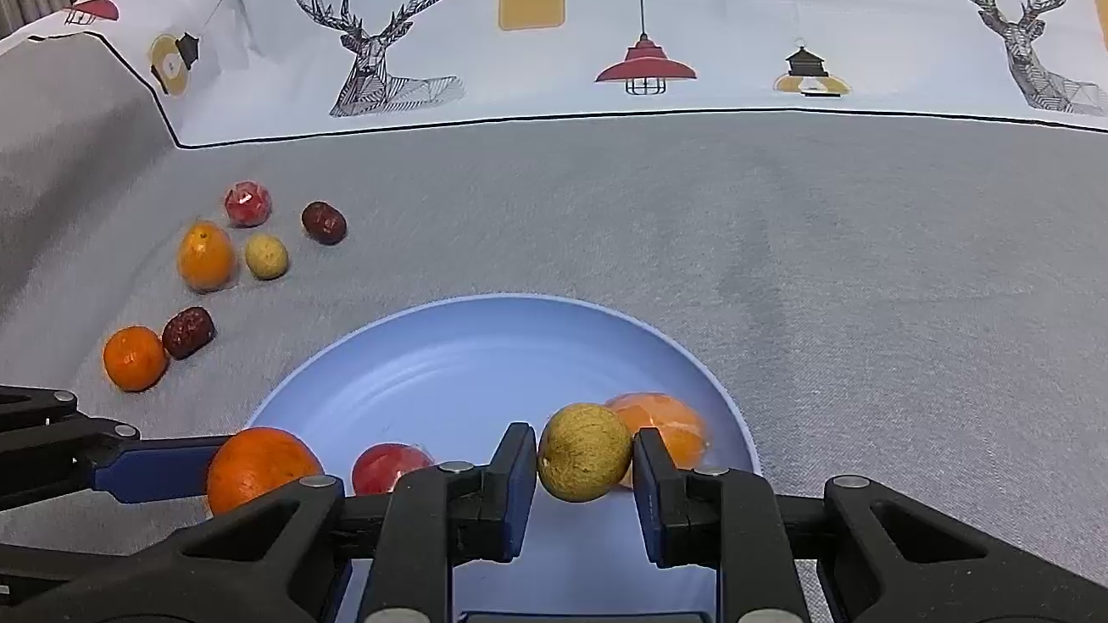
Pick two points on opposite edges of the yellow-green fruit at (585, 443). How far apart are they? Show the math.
Real size ≈ 2.3 cm
Endpoints: (577, 501), (591, 404)
Apparent size = √((591 − 577)² + (501 − 404)²) = 98 px
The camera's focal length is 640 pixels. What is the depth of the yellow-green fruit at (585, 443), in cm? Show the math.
Depth = focal length × real size / apparent size = 640 × 2.3 / 98 = 15.0 cm
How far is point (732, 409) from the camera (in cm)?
21.8
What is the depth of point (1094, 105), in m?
0.43
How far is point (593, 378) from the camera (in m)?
0.26
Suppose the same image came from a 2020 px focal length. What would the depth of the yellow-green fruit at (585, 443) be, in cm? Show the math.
Depth = focal length × real size / apparent size = 2020 × 2.3 / 98 = 47.4 cm
